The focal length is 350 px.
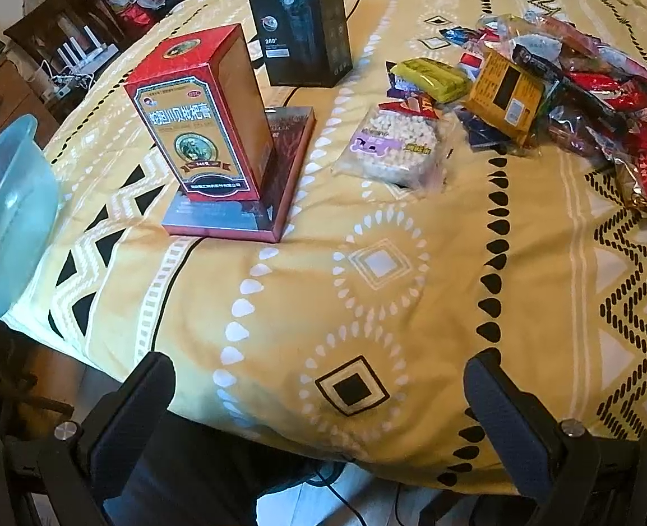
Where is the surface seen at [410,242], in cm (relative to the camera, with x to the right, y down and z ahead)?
(6.7, -1.6, 25.9)

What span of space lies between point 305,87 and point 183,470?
0.454 metres

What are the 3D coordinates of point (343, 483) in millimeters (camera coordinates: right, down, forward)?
(42, 459, 612)

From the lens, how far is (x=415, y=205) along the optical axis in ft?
0.907

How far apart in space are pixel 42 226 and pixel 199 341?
0.332 m

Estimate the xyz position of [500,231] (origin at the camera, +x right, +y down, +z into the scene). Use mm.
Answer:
(139, -24, 244)

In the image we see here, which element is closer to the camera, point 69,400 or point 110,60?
point 69,400

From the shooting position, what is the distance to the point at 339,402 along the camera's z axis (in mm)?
217

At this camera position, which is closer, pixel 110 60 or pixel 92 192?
pixel 92 192

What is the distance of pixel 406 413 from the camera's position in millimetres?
205

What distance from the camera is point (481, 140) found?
0.292 m

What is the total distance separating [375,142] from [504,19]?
0.758ft

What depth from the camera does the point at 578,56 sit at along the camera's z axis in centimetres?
25.8

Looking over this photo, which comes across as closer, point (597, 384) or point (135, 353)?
point (597, 384)

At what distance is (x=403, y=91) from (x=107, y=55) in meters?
1.584

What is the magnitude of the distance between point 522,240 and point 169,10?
2.019m

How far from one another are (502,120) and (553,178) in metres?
0.072

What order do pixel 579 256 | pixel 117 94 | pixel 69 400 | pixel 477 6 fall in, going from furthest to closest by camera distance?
pixel 69 400 → pixel 117 94 → pixel 477 6 → pixel 579 256

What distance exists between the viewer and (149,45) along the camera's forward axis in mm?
672

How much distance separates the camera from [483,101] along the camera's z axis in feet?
0.887

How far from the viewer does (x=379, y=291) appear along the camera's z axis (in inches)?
9.60

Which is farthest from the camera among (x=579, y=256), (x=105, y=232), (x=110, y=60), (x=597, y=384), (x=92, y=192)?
(x=110, y=60)

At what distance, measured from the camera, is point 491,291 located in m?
0.222
